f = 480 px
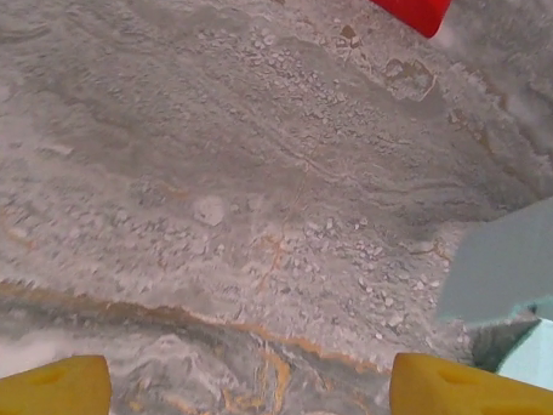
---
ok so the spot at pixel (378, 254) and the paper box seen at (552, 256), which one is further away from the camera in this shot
spot at pixel (378, 254)
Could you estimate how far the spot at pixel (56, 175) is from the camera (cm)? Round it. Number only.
15
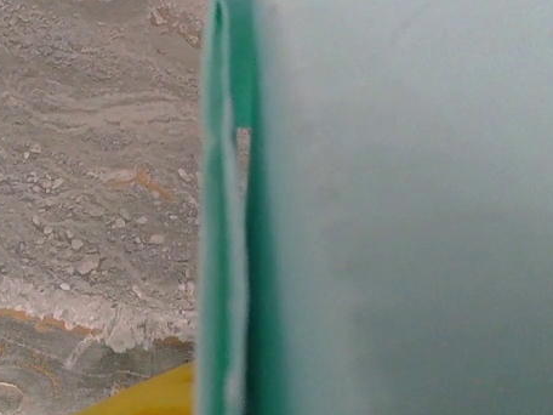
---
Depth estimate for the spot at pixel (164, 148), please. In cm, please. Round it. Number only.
15
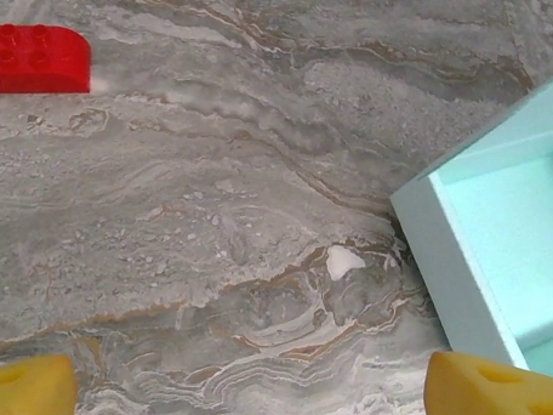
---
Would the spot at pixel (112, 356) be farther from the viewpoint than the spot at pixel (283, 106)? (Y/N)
N
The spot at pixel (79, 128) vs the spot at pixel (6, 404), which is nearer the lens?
spot at pixel (6, 404)
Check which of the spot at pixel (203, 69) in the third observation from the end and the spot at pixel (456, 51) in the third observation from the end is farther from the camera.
spot at pixel (456, 51) in the third observation from the end
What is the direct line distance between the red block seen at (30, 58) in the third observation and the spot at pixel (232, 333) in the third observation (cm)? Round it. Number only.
18
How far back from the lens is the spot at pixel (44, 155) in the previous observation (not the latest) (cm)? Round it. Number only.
14
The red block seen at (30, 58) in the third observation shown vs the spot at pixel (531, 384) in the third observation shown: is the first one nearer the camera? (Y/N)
N
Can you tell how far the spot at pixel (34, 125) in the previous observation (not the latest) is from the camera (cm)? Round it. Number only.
14
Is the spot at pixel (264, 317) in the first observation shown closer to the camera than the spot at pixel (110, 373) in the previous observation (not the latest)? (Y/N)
N
